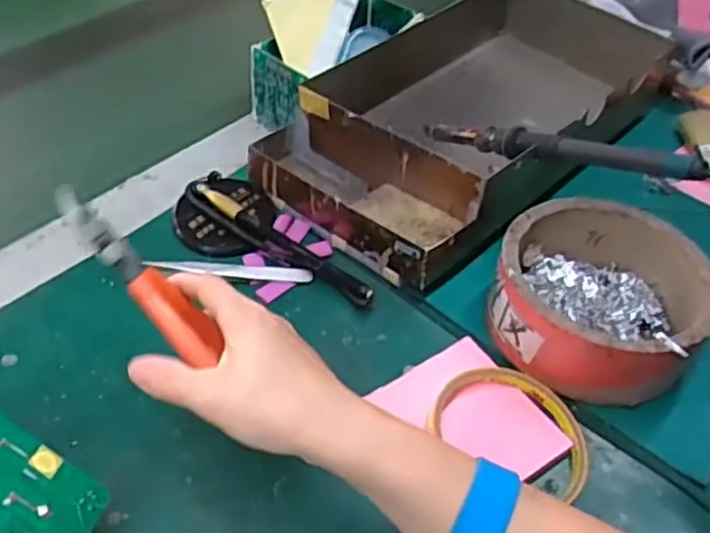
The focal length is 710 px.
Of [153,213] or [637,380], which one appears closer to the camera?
[637,380]

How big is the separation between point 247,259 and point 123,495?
173mm

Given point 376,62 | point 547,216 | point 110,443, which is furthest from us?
point 376,62

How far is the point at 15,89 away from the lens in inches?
24.42

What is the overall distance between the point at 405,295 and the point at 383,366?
0.05 meters

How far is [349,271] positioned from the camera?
46.1 cm

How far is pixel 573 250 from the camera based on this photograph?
48.3cm

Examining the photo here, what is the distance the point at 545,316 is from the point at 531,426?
0.06 m

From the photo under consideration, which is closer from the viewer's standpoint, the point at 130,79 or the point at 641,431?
the point at 641,431

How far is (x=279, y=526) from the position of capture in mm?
350

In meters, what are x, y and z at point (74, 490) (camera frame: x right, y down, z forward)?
(-0.124, 0.098, 0.310)

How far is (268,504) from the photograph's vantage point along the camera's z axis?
35.8 cm

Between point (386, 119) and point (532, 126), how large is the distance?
119 millimetres

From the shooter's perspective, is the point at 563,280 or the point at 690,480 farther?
the point at 563,280

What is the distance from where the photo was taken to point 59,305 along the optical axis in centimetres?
43.7

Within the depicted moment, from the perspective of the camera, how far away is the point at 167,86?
62.8 centimetres

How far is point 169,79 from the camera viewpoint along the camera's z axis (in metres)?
0.64

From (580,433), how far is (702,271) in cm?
12.0

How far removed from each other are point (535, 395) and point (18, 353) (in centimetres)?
29.8

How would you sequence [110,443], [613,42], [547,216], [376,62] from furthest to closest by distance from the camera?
[613,42] > [376,62] > [547,216] > [110,443]

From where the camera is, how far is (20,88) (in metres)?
0.62

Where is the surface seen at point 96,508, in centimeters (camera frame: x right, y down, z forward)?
(-11.4, 10.6, 31.0)

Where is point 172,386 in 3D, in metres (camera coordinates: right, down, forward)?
(-0.080, 0.053, 0.310)
